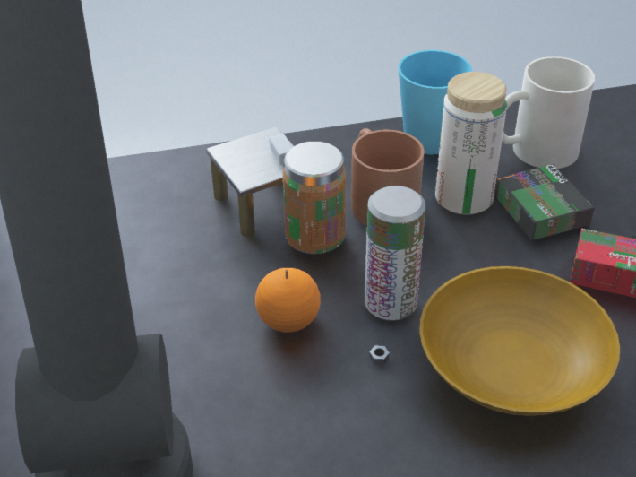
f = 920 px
From the nut located at x=379, y=359 to the spot at pixel x=275, y=180 it is 23 cm.
Between the nut located at x=379, y=359 and the cup located at x=427, y=99, the one more in the foreground is the nut.
The depth of the spot at pixel x=626, y=299 is 94 cm.
Between the spot at pixel x=522, y=376 and the cup located at x=427, y=99, the distance is 36 cm.
